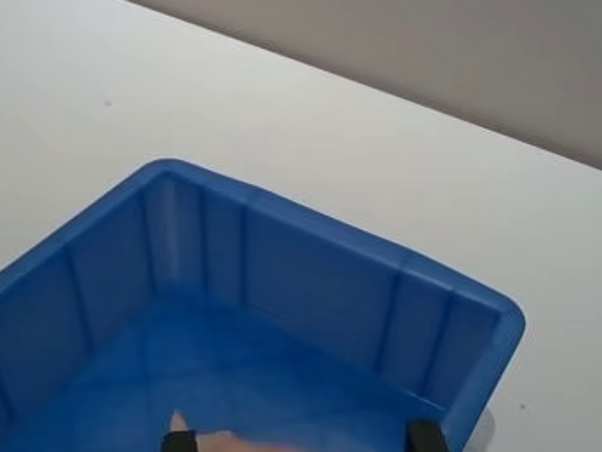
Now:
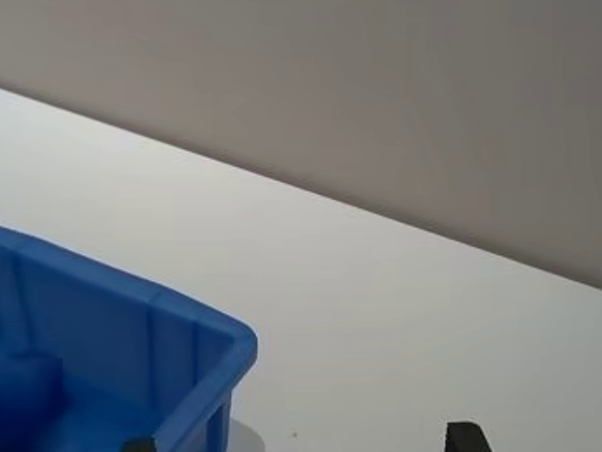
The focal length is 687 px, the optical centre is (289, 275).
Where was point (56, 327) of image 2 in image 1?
[278, 283]
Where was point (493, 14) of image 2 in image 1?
out of view
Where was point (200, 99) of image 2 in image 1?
[376, 26]
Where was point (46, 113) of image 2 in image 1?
[205, 37]
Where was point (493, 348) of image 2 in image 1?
out of view
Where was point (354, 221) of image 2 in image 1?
[547, 168]
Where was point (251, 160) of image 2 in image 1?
[425, 95]
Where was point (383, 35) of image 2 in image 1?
out of view
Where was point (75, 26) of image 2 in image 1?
out of view
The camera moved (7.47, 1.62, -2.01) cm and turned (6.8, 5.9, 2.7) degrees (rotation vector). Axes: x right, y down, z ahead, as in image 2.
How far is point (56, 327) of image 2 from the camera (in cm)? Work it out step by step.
Match in image 1: (278, 283)
Lens distortion: small
Corrected for the turn = (278, 283) rotated by (-6.8, -5.9, -2.7) degrees = (209, 368)
Disparity in x = 209 - 56 = 153 px
Pixels from centre = 209 - 289 = -80 px
Depth = (focal length * move right - pixels from centre * move ahead) / disparity = (687 * 7.47 - (-80) * (-2.01)) / 153 = (5131.89 - 160.8) / 153 = 4971.09 / 153 = 32.5 cm
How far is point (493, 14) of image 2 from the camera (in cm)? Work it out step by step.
Match in image 1: out of view, so can't triangulate
Estimated depth ~ 43.8 cm
